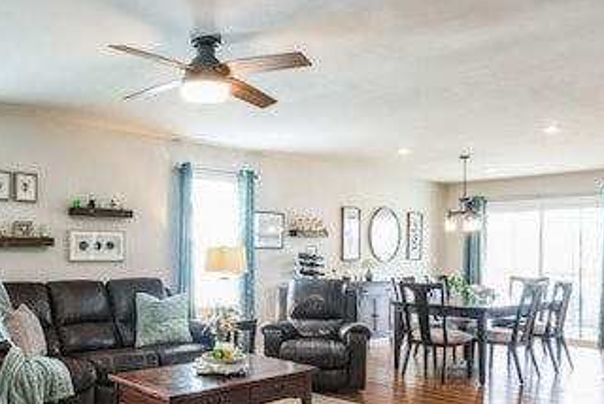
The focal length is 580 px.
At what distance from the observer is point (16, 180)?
16.2ft

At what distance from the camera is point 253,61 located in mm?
3074

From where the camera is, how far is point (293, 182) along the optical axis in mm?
8039

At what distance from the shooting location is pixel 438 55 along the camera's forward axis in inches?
155

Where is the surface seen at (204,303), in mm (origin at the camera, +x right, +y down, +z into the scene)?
(-1143, 1178, 6634)

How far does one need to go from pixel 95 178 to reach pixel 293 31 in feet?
10.0

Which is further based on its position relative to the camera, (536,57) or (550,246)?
(550,246)

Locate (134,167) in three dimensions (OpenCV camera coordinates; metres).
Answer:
(-1.76, -0.36, 5.96)

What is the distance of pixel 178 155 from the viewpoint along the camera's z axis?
21.2 feet

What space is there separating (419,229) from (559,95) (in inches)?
217

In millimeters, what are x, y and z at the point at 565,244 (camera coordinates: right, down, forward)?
(3884, 687, 9648)

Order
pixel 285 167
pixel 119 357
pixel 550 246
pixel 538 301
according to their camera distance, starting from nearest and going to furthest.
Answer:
pixel 119 357, pixel 538 301, pixel 285 167, pixel 550 246

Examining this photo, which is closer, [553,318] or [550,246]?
[553,318]

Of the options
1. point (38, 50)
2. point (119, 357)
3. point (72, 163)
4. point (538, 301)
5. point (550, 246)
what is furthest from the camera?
point (550, 246)

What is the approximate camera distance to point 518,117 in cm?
582

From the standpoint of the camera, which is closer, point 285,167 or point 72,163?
point 72,163

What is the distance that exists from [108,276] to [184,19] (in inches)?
131

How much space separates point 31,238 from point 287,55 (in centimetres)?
322

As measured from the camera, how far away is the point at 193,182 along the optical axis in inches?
262

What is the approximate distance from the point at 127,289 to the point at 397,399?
265cm

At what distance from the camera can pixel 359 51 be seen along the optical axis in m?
3.79

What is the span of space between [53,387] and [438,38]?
337 cm

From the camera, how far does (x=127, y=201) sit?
5.86 m
